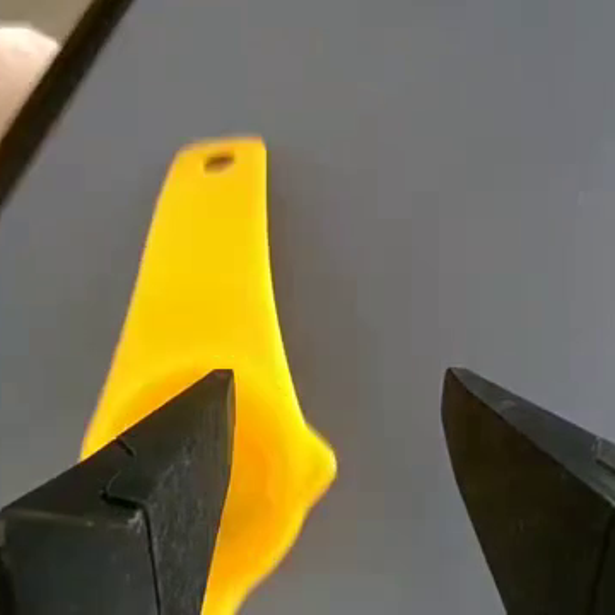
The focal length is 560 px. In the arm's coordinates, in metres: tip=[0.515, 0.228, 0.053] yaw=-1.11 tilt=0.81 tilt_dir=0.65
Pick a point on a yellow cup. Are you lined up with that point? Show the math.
Yellow cup: at (205, 351)
Spot straight below the gripper: (359, 420)
Gap right in the picture ≈ -0.026 m
Gap up in the picture ≈ 0.008 m
Picture right, in the arm's axes = (cos(yaw), sin(yaw)) = (cos(-1.11), sin(-1.11)) = (0.445, -0.896)
Picture up, in the arm's axes = (-sin(yaw), cos(yaw)) = (0.896, 0.445)
Move = gap right × picture right + gap up × picture up = -0.026 × (0.445, -0.896) + 0.008 × (0.896, 0.445) = (-0.004, 0.027) m
New position = tip + move = (0.515, 0.228) + (-0.004, 0.027) = (0.511, 0.255) m
Distance to move = √((-0.004)² + 0.027²) = 0.027 m
Lined up (within 0.02 m)? 0.027 ≥ 0.02, so no
